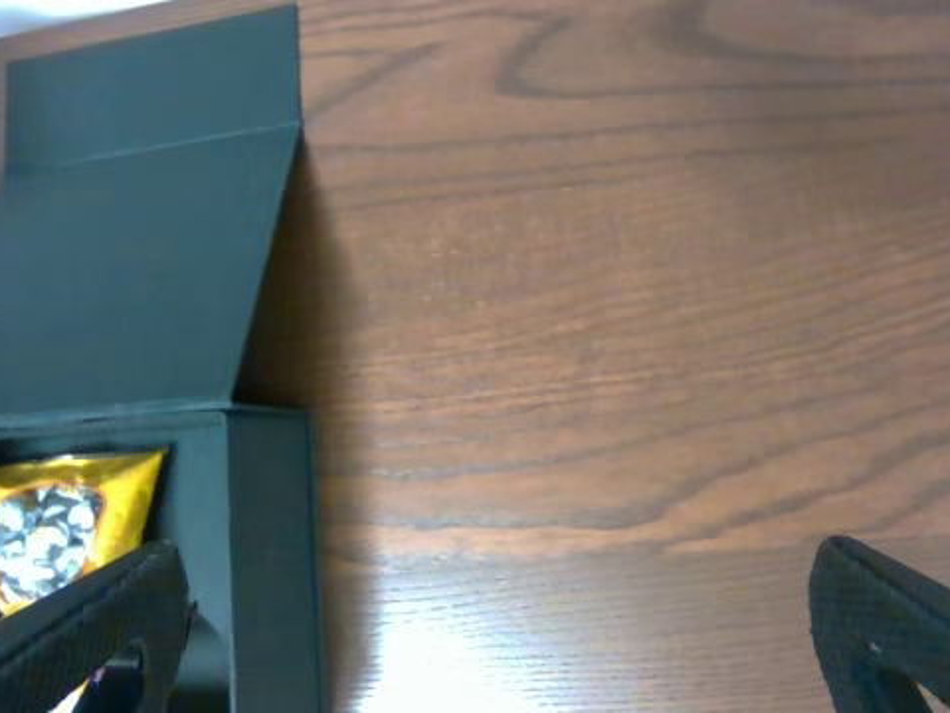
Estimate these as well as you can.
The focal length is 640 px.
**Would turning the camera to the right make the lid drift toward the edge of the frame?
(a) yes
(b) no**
a

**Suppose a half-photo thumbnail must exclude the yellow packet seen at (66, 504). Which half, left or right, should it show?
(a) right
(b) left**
a

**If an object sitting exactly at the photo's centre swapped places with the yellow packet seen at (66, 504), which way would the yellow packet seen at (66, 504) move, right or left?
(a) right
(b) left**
a

